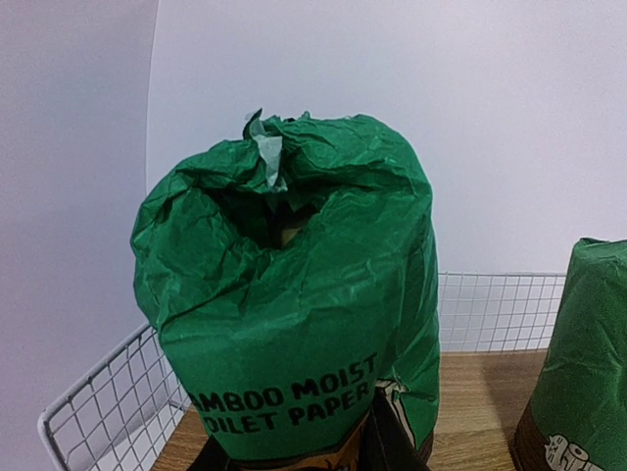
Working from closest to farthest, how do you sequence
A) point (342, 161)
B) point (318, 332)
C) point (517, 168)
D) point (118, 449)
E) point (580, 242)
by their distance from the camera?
point (318, 332)
point (342, 161)
point (580, 242)
point (517, 168)
point (118, 449)

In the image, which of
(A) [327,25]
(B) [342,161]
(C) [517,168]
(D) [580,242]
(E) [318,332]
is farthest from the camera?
(A) [327,25]

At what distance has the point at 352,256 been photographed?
6.5cm

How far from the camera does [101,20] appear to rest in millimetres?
428

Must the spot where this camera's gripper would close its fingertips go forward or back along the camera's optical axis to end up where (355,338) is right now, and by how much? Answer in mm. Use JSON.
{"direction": "back", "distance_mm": 35}

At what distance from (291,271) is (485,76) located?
480 mm

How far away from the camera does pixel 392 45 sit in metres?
0.43

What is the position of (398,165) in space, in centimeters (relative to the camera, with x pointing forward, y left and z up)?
(8.0, -2.3, 1.8)

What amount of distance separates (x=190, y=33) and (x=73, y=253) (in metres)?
0.45

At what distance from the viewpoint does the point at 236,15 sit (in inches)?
19.70

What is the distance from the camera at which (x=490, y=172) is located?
0.42 meters

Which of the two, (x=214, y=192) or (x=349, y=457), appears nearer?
(x=349, y=457)

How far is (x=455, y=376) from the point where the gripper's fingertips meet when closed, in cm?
17.2

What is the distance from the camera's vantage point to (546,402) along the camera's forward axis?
12.1cm

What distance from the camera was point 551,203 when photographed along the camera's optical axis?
0.39 m

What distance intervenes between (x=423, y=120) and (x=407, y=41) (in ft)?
0.41

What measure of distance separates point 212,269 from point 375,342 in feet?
0.12

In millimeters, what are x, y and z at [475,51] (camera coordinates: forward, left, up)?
(394, -243, 265)

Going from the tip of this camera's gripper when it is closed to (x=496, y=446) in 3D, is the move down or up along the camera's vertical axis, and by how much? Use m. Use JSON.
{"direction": "down", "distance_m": 0.066}

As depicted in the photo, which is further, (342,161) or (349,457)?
(342,161)

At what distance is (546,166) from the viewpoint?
38.7cm

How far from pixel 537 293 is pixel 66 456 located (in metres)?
0.86

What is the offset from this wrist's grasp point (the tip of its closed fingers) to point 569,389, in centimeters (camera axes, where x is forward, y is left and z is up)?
(1.3, -11.6, -1.5)

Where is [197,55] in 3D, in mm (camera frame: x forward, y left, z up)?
(539, 201, 333)

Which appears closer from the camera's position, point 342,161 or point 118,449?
point 342,161

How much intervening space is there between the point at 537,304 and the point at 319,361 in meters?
0.51

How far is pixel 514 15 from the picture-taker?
0.36 meters
